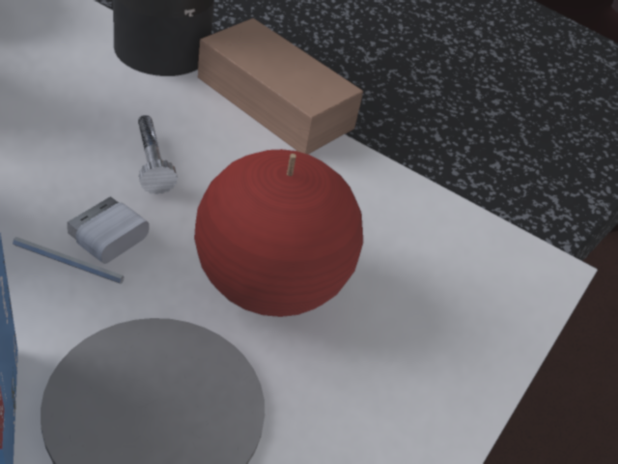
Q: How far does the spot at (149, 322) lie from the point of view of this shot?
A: 37.1 cm.
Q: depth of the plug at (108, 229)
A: 39.6 cm.
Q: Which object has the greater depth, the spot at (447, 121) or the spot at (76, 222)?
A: The spot at (447, 121).
